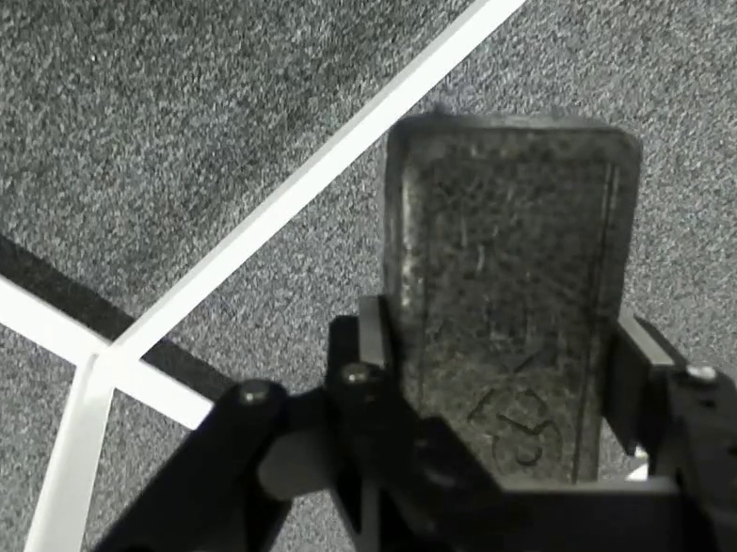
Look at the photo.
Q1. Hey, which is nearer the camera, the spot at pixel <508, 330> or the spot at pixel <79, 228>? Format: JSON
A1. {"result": "spot at pixel <508, 330>"}

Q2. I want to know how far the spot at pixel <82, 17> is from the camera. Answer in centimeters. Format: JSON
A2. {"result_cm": 81.7}

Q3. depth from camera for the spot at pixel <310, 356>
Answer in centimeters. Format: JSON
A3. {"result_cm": 119.1}

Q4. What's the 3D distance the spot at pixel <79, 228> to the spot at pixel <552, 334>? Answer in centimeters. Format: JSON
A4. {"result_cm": 95.5}

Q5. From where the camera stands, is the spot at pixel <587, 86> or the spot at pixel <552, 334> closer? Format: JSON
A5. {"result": "spot at pixel <552, 334>"}

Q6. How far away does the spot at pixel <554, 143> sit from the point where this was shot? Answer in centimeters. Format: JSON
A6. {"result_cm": 13.7}

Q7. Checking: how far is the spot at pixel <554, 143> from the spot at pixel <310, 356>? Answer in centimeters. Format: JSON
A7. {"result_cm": 107.9}

